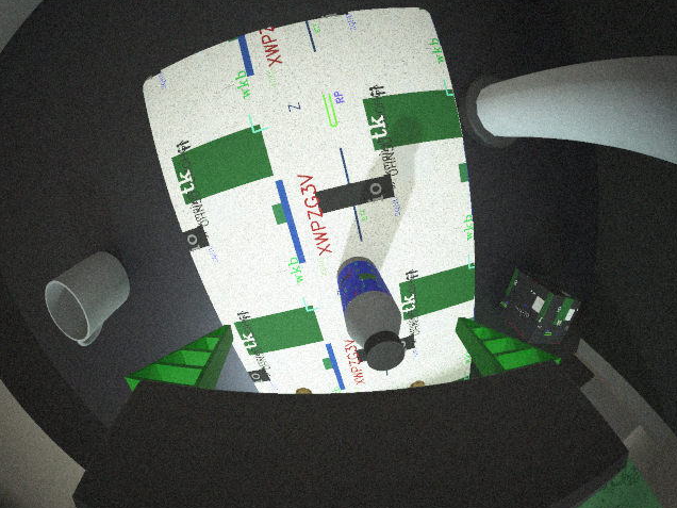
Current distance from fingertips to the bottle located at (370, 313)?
Distance is 9.8cm.
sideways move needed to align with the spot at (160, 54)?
20.2cm left or so.
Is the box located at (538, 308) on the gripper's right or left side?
Going by the photo, right.
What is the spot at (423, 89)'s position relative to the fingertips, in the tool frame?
That's 10.1cm right, 16.4cm up and 20.0cm forward.
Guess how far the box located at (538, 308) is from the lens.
Close to 29.0cm.
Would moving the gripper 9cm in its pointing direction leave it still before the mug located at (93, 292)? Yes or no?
yes
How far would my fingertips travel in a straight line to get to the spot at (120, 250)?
About 34.4cm straight-line.
